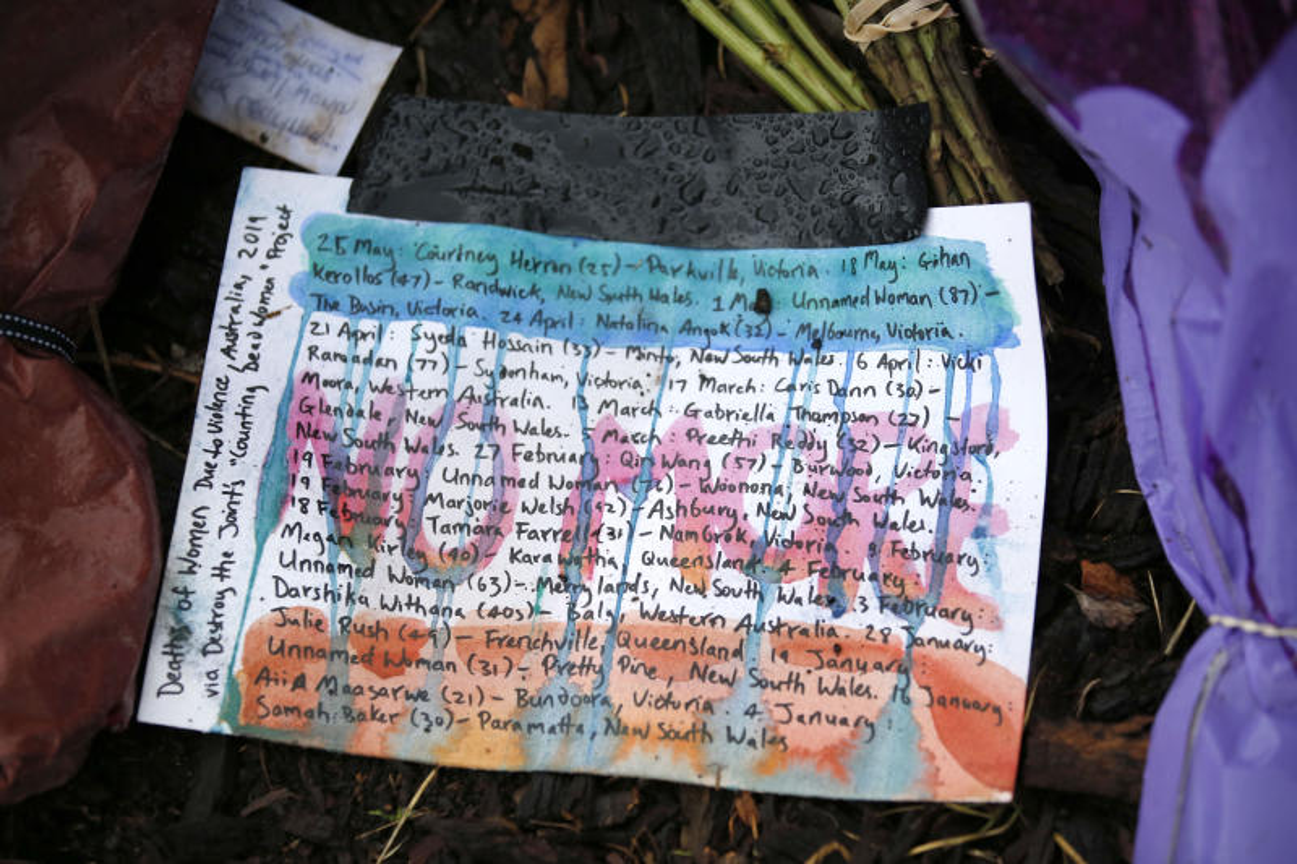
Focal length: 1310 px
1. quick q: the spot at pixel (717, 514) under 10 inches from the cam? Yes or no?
No
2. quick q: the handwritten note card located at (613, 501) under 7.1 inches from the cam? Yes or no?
No
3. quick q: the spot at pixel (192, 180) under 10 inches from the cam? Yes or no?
No
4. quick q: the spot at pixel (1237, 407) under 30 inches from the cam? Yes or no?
Yes
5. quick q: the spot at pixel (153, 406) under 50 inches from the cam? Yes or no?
Yes
